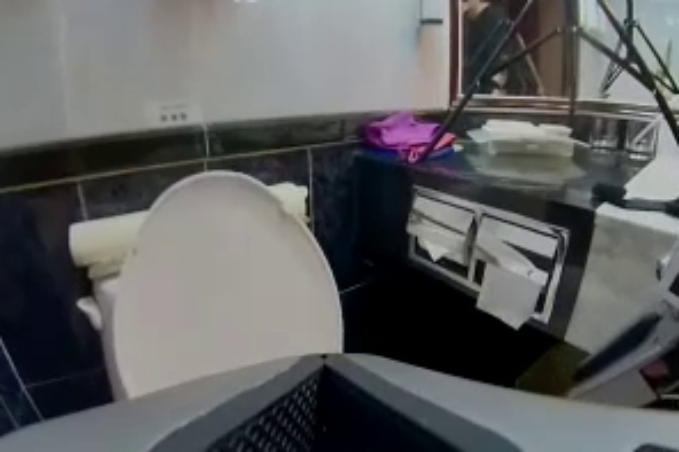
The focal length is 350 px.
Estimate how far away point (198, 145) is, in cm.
63.3
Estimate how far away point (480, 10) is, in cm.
95.3
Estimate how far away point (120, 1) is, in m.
0.508
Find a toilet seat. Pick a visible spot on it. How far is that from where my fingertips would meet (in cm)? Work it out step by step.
Where the fingertips would meet: pixel (340, 338), depth ≈ 11.0 cm
Toilet seat: pixel (225, 281), depth ≈ 48.9 cm
Ahead = object depth - fingertip depth = 48.9 - 11.0 = 37.9 cm
Right of the fingertips ≈ -14.1 cm
Down from the fingertips ≈ 9.6 cm
Straight-line distance = √(ahead² + right² + down²) = √(37.9² + (-14.1)² + 9.6²) = 41.6 cm
